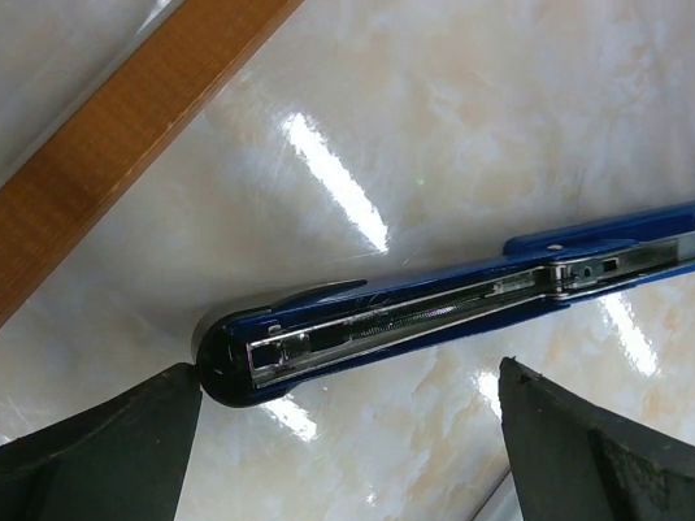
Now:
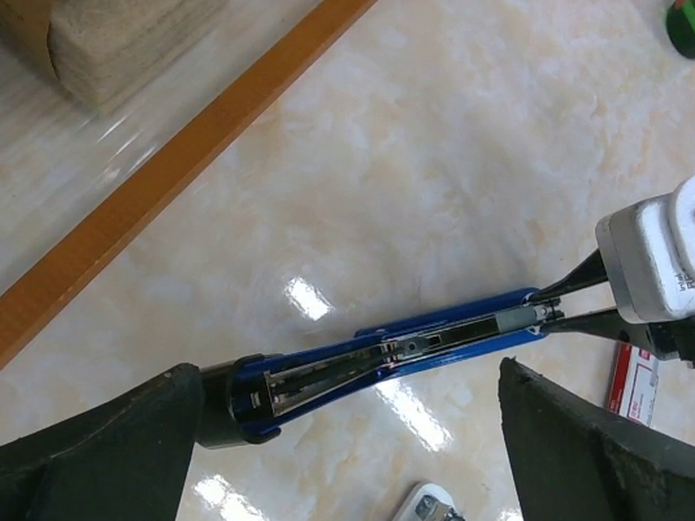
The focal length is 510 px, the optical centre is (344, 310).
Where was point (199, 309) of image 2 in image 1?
[304, 204]
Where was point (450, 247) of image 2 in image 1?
[624, 130]
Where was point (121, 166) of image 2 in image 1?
out of view
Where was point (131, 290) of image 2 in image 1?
[209, 169]
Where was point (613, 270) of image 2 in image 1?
out of view
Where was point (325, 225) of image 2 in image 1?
[480, 83]
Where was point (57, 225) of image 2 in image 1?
[90, 48]
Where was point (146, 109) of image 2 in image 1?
out of view
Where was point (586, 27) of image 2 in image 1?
out of view
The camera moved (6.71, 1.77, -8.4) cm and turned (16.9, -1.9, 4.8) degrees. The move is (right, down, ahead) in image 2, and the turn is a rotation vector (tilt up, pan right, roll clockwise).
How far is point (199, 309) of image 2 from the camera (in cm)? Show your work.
Match in image 1: (304, 204)
Lens distortion: small
With the camera's turn undone = (304, 204) rotated by (-16.9, 1.9, -4.8) degrees = (319, 359)
Shift in x = 319 - 199 = 120 px
Pixels from centre = 319 - 344 = -25 px
Depth = (focal length * move right - pixels from centre * move ahead) / shift = (510 * 6.71 - (-25) * (-8.4)) / 120 = (3422.1 - 210) / 120 = 3212.1 / 120 = 26.8 cm
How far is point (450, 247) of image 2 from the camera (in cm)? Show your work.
Match in image 1: (624, 130)
Lens distortion: small
With the camera's turn undone = (624, 130) rotated by (-16.9, 1.9, -4.8) degrees = (619, 264)
Shift in x = 619 - 450 = 169 px
Pixels from centre = 619 - 344 = 275 px
Depth = (focal length * move right - pixels from centre * move ahead) / shift = (510 * 6.71 - 275 * (-8.4)) / 169 = (3422.1 - (-2310)) / 169 = 5732.1 / 169 = 33.9 cm
